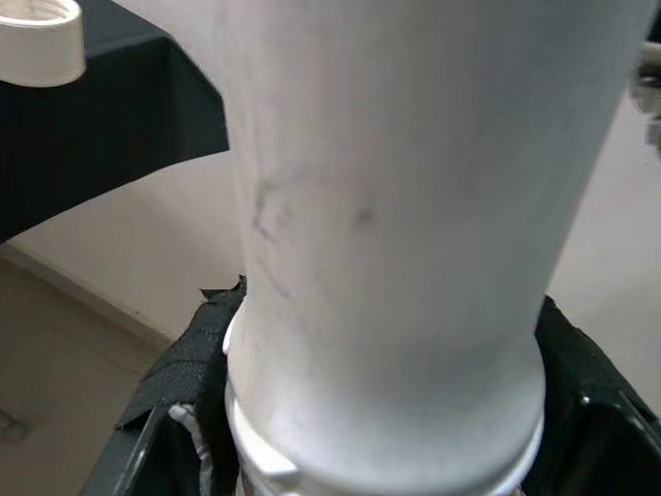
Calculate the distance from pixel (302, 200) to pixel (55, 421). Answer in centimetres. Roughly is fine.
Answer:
95cm
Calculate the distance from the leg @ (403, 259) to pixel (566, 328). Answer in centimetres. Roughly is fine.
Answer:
4cm
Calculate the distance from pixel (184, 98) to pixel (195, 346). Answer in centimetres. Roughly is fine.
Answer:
34cm
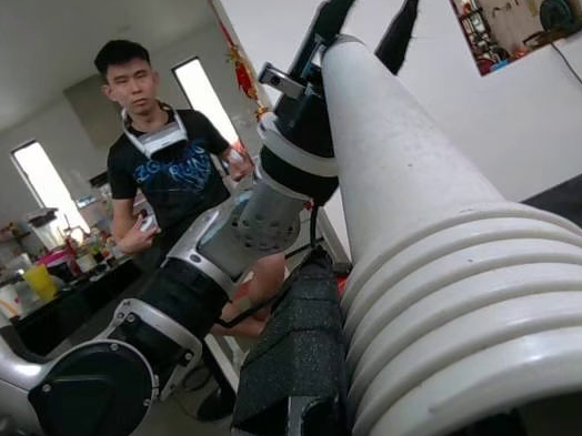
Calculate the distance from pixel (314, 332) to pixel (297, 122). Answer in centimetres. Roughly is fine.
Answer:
21cm
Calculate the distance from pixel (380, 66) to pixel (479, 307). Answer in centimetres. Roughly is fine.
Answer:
15cm
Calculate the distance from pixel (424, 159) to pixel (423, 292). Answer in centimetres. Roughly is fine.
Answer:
4cm
